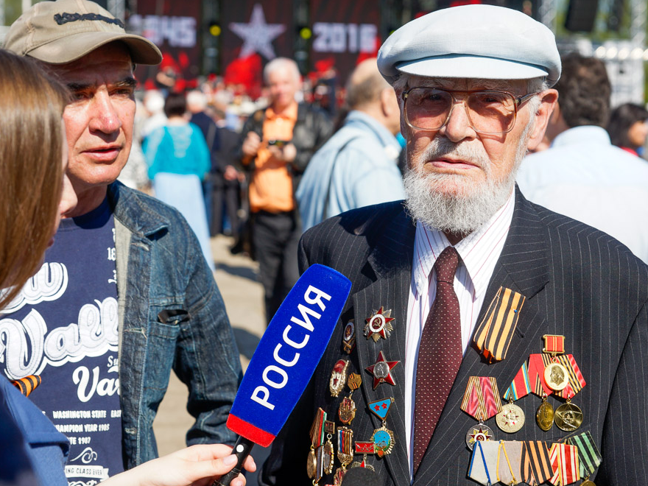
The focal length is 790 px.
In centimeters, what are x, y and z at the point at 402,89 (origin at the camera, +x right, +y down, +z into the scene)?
(19, -37, 193)

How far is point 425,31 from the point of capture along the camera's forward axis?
1.77 metres

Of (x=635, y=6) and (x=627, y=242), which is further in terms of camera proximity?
(x=635, y=6)

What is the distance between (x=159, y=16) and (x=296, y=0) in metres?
4.26

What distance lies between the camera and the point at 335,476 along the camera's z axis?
5.60 ft

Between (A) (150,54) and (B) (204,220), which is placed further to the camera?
(B) (204,220)

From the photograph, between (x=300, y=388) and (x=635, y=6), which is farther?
(x=635, y=6)

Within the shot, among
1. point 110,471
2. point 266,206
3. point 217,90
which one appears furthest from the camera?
point 217,90

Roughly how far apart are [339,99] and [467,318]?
17.0 meters

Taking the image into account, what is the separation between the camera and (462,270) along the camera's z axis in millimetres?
1827

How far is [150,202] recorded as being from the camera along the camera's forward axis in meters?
2.29

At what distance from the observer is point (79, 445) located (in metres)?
1.99

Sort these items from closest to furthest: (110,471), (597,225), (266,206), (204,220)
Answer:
1. (110,471)
2. (597,225)
3. (266,206)
4. (204,220)

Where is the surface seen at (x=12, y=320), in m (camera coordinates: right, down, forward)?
(-0.80, 0.20, 2.00)

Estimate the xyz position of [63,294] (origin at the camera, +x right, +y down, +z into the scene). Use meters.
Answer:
(-0.68, 0.14, 2.05)

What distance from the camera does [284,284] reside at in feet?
18.4

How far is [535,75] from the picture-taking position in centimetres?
178

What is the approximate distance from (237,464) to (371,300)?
501 millimetres

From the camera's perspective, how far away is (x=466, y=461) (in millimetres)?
1621

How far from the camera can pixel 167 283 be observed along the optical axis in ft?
7.13

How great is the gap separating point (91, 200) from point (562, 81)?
246cm

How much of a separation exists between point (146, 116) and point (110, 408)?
9532 millimetres

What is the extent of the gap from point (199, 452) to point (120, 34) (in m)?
1.07
